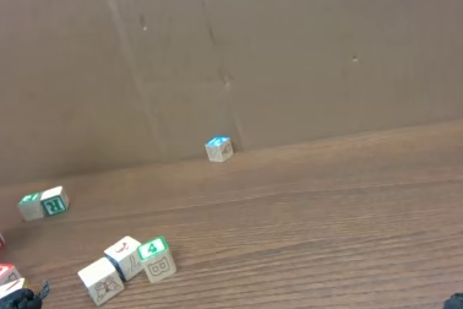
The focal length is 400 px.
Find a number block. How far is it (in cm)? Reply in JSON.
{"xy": [154, 255], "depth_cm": 39.5}
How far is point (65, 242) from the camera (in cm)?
52.0
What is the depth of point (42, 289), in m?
0.435
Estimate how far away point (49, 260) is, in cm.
48.8
